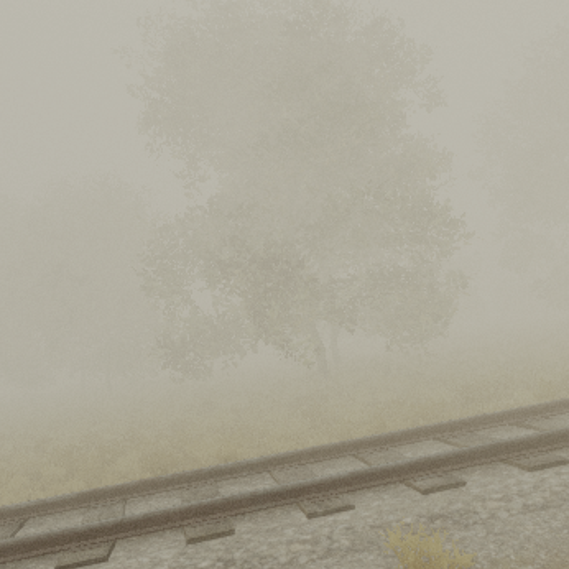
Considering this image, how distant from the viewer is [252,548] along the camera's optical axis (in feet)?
17.3

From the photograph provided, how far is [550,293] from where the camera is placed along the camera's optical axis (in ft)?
109

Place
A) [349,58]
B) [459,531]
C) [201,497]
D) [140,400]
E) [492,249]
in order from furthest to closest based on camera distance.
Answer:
[492,249]
[140,400]
[349,58]
[201,497]
[459,531]

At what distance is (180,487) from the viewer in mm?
7299

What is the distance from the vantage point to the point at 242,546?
5.28 meters

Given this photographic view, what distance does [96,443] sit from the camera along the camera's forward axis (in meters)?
14.5

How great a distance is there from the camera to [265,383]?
24.4 meters

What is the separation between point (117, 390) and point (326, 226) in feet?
67.2

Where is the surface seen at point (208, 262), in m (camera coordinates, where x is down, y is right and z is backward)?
(-0.93, -2.93, -19.47)

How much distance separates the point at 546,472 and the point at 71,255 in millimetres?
32112

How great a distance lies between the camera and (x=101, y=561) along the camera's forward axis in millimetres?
5235

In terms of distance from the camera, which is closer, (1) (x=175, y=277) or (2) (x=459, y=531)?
(2) (x=459, y=531)

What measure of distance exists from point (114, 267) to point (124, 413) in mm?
19908

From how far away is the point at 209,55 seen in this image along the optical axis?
2082 cm

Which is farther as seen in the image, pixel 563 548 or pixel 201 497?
pixel 201 497

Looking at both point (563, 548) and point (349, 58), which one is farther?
point (349, 58)

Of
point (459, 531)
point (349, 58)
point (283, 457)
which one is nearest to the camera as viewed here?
point (459, 531)

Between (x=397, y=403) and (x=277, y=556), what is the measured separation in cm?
755

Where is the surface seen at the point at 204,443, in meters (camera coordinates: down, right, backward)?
(2.90, -1.58, -10.42)

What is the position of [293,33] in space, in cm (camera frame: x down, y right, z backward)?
(-872, 29, -1721)

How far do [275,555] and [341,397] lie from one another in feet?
39.1

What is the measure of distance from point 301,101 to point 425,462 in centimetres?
1390

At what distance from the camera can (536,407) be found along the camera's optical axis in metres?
8.57
